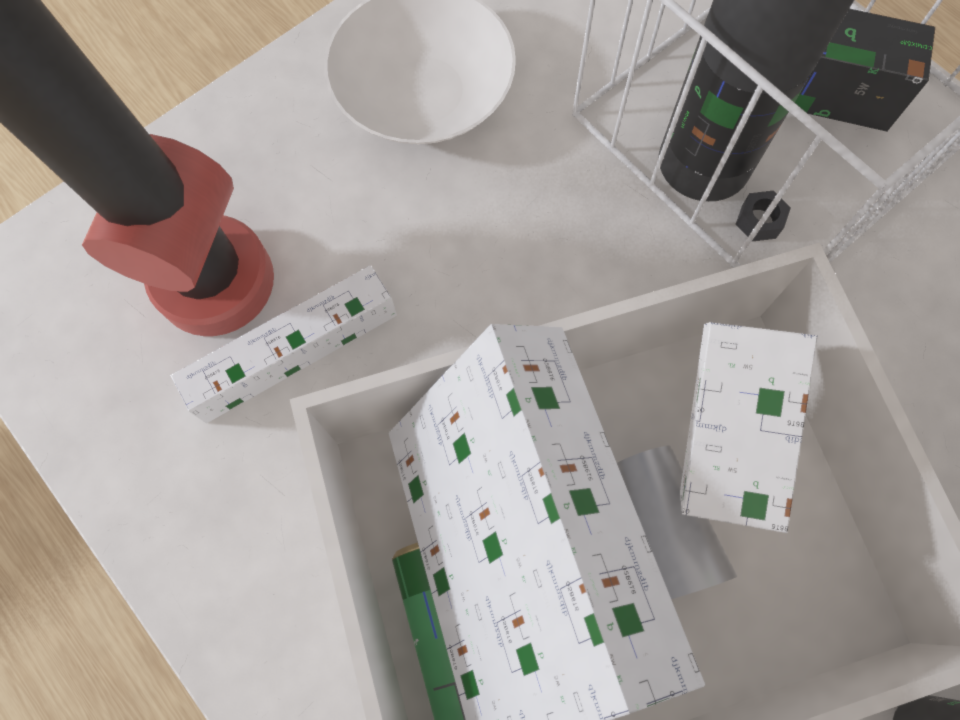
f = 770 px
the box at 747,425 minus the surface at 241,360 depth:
-14.2 cm.
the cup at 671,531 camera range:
55.7 cm.
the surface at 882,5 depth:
183.6 cm.
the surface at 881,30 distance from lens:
68.3 cm.
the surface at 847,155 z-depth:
49.8 cm.
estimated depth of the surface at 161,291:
65.6 cm.
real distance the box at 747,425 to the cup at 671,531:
11.3 cm.
